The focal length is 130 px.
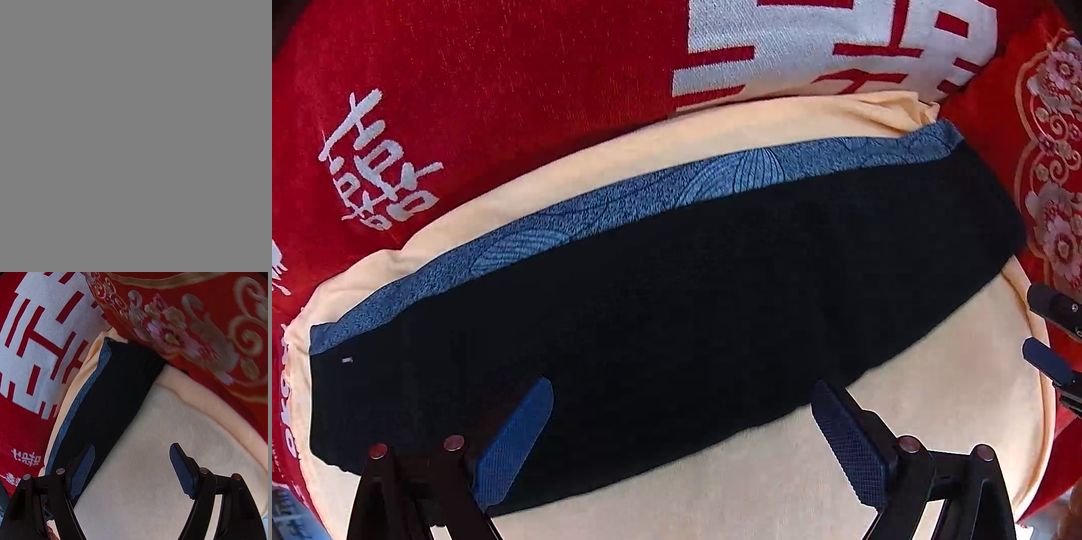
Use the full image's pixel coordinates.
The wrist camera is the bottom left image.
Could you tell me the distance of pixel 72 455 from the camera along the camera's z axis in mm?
239

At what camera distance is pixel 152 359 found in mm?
153

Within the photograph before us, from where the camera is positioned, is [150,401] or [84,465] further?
[150,401]

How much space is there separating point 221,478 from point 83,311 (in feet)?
1.052

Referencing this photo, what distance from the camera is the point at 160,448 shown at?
14.5 centimetres

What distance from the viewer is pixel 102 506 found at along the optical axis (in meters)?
0.183

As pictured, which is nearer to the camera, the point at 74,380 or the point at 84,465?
the point at 84,465

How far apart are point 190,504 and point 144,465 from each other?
82 millimetres

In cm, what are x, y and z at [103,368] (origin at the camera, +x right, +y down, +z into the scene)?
(-5.0, -6.2, 20.1)

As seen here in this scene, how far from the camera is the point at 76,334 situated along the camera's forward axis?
0.218m

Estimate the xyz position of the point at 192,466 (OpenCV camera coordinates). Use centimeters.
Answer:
(4.0, 4.1, 7.2)

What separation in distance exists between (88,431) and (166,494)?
159mm

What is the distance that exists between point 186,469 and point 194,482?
12 mm

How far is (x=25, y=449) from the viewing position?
312 millimetres

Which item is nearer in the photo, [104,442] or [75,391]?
[104,442]

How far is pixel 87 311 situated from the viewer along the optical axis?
19.6 cm

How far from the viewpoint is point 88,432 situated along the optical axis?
20.9cm

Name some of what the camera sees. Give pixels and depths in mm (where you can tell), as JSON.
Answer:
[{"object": "embroidered red cushion", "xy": [217, 329]}, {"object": "pants", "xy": [118, 387], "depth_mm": 178}]
